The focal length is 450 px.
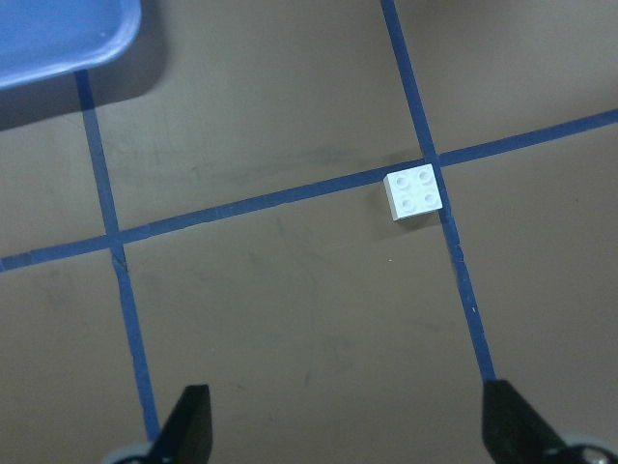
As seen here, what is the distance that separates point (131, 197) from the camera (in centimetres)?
32.9

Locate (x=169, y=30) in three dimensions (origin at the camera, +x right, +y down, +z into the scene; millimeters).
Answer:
(-111, -151, 340)

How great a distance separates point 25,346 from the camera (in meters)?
0.320

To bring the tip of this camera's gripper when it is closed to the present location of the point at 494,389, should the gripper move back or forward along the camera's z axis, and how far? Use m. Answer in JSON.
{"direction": "back", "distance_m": 0.022}

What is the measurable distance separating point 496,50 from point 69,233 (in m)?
0.347

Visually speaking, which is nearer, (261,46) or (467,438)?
(467,438)

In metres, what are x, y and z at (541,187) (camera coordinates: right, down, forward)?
(0.166, -0.031, 0.328)

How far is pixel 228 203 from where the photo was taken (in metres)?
0.328

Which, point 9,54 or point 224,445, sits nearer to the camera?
point 224,445

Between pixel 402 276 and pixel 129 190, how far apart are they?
0.209 meters

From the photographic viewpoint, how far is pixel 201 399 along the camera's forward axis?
0.134 m

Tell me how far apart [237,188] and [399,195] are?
118mm

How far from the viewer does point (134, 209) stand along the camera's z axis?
32.8cm

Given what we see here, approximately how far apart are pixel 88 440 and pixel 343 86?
31.5 cm

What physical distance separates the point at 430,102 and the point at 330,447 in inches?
10.18

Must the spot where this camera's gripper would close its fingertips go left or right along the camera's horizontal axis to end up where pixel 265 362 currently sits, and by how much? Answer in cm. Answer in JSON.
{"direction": "left", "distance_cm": 4.6}

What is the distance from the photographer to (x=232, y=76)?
1.105 ft

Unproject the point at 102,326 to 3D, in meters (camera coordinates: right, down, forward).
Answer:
(-0.153, 0.070, 0.321)

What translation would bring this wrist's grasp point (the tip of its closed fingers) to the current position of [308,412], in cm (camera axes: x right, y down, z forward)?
(-1.5, 6.9, 15.4)

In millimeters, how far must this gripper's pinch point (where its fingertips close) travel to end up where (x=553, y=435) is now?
69

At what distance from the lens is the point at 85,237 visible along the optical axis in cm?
32.7

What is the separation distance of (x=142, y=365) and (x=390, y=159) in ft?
0.766

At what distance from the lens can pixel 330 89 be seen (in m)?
0.335

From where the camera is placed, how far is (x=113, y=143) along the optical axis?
1.091ft
